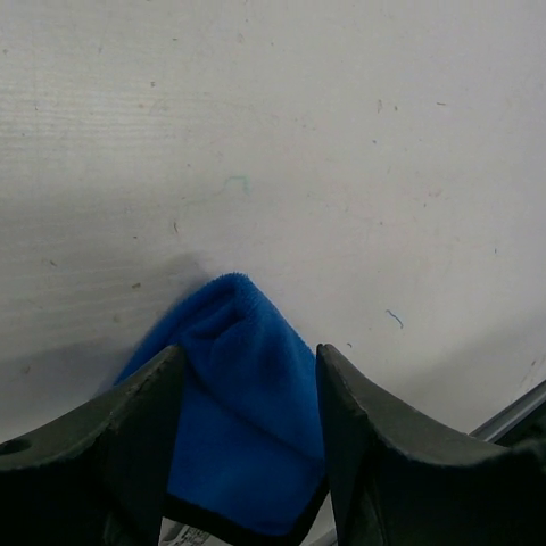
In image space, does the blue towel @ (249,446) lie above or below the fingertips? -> below
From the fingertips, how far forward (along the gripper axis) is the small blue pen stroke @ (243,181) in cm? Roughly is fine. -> about 9 centimetres
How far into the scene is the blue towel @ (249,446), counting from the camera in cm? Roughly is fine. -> about 20 centimetres
